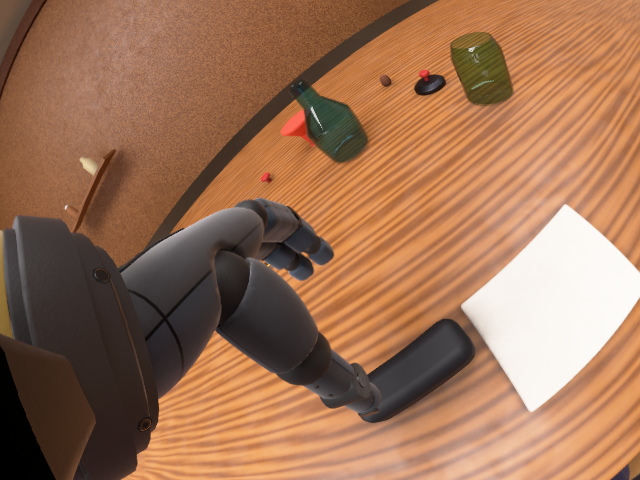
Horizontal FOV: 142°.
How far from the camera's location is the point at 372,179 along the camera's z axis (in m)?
0.445

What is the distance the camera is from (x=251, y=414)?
0.334m

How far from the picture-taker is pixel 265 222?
0.118 m

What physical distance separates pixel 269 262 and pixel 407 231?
23.6 cm

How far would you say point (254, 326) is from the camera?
0.226 ft

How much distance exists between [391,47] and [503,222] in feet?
2.943

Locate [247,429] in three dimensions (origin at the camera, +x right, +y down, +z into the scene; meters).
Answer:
(-0.115, 0.301, 0.321)

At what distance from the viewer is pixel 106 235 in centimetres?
148.7

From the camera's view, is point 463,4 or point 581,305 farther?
point 463,4

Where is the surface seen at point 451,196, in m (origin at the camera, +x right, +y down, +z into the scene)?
(0.182, -0.060, 0.321)

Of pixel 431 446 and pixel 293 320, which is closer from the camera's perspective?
pixel 293 320

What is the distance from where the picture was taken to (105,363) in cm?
2.7

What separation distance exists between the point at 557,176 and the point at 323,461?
458 millimetres

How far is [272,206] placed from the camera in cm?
12.9

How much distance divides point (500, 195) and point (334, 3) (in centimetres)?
152.2

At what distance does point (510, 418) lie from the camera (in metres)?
0.149

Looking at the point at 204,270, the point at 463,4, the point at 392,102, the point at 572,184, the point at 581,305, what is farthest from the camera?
the point at 463,4

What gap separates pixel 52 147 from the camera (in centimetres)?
96.3

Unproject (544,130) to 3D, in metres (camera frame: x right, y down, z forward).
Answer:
(0.334, -0.163, 0.255)

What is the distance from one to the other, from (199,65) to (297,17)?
0.608 m

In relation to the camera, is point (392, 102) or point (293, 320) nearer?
point (293, 320)

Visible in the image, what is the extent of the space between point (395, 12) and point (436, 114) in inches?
90.23

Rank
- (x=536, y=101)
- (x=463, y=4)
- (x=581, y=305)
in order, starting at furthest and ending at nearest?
(x=463, y=4)
(x=536, y=101)
(x=581, y=305)
